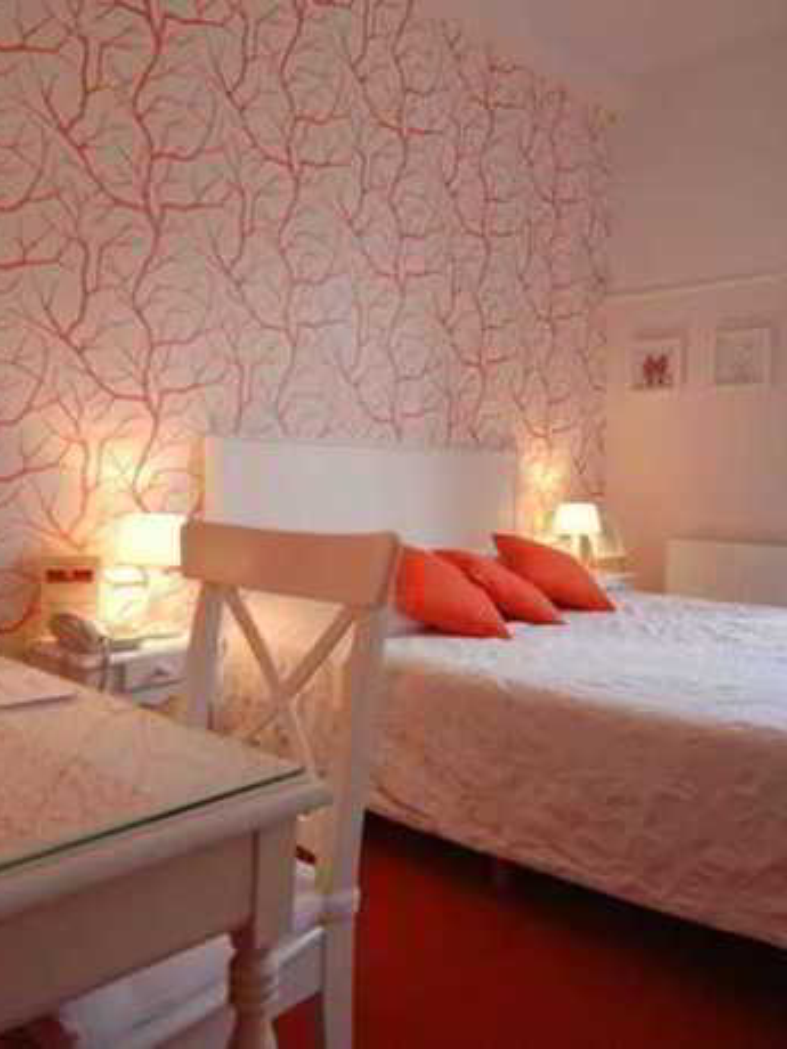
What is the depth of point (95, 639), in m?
1.90
